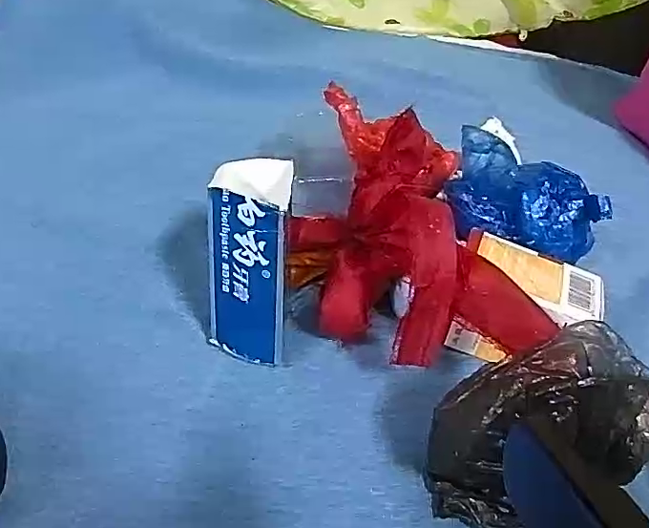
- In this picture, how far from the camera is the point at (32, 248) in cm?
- ~33.2 cm.
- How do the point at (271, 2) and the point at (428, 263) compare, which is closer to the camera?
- The point at (428, 263).
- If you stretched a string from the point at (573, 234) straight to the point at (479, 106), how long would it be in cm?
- ~23.8 cm.
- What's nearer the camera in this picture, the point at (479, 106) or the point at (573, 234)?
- The point at (573, 234).
